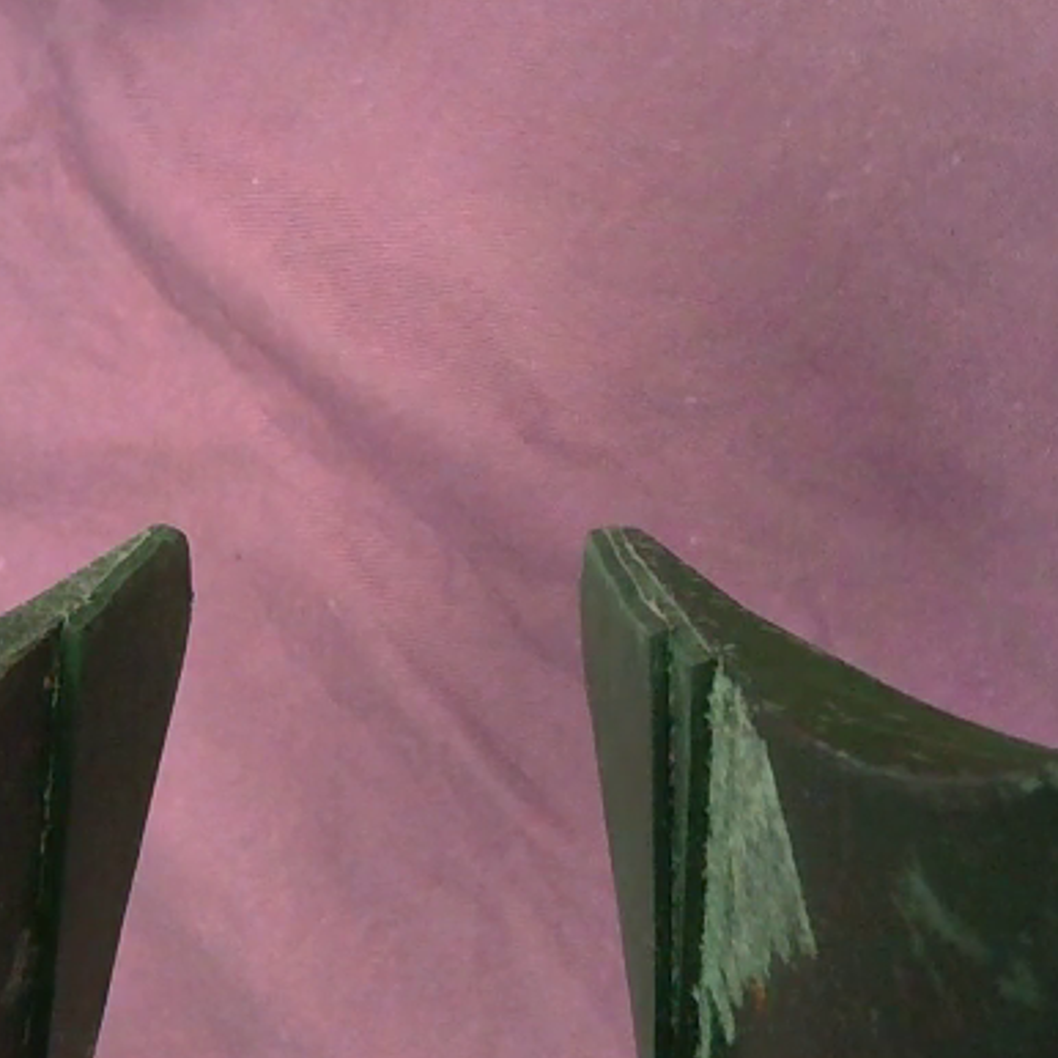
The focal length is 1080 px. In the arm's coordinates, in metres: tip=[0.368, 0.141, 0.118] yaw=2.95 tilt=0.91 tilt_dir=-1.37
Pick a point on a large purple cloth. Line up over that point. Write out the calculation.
Large purple cloth: at (777, 165)
Going straight down, the gripper lands at: (589, 477)
Gap right in the image ≈ 0.039 m
Gap up in the image ≈ 0.066 m
Image right, in the arm's axes = (cos(yaw), sin(yaw)) = (cos(2.95), sin(2.95)) = (-0.982, 0.190)
Image up, in the arm's axes = (-sin(yaw), cos(yaw)) = (-0.190, -0.982)
Move = gap right × image right + gap up × image up = 0.039 × (-0.982, 0.190) + 0.066 × (-0.190, -0.982) = (-0.051, -0.057) m
Target = tip + move = (0.368, 0.141) + (-0.051, -0.057) = (0.317, 0.084) m
Length of the move = √((-0.051)² + (-0.057)²) = 0.076 m
Lined up before moving (within 0.02 m)? 0.076 ≥ 0.02, so no
